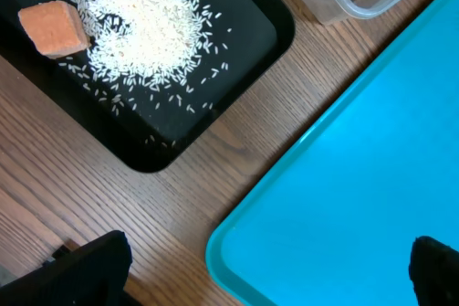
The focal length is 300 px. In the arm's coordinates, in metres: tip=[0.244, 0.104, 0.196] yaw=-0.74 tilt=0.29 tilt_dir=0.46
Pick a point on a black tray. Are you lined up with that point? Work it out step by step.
Black tray: at (206, 59)
Going straight down, the gripper lands at: (248, 138)
Offset right in the image ~ -0.037 m
Offset up in the image ~ 0.075 m
Image right, in the arm's axes = (cos(yaw), sin(yaw)) = (cos(-0.74), sin(-0.74)) = (0.738, -0.674)
Image up, in the arm's axes = (-sin(yaw), cos(yaw)) = (0.674, 0.738)
Move = offset right * image right + offset up * image up = -0.037 * (0.738, -0.674) + 0.075 * (0.674, 0.738) = (0.023, 0.080) m
Goal = tip + move = (0.244, 0.104) + (0.023, 0.080) = (0.267, 0.184) m
Distance to move = sqrt(0.023**2 + 0.080**2) = 0.083 m
Lined up (within 0.02 m)? 0.083 >= 0.02, so no
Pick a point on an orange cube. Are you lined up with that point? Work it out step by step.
Orange cube: at (56, 29)
Going straight down, the gripper lands at: (248, 138)
Offset right in the image ~ -0.153 m
Offset up in the image ~ 0.095 m
Image right, in the arm's axes = (cos(yaw), sin(yaw)) = (cos(-0.74), sin(-0.74)) = (0.738, -0.674)
Image up, in the arm's axes = (-sin(yaw), cos(yaw)) = (0.674, 0.738)
Move = offset right * image right + offset up * image up = -0.153 * (0.738, -0.674) + 0.095 * (0.674, 0.738) = (-0.049, 0.173) m
Goal = tip + move = (0.244, 0.104) + (-0.049, 0.173) = (0.195, 0.277) m
Distance to move = sqrt((-0.049)**2 + 0.173**2) = 0.180 m
Lined up (within 0.02 m)? 0.180 >= 0.02, so no
